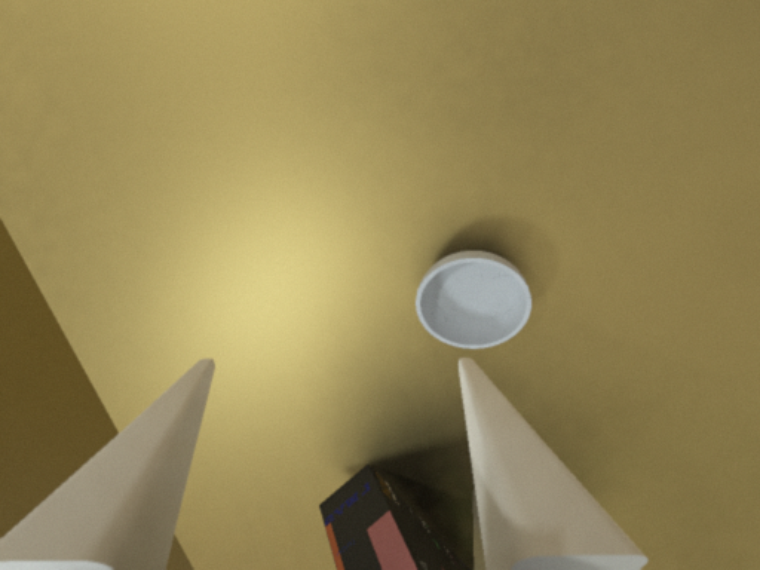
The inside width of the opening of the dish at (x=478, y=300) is 5cm.
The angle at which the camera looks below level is 54 deg.
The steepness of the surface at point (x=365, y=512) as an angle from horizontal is 90 deg.
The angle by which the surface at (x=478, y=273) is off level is 0 deg.
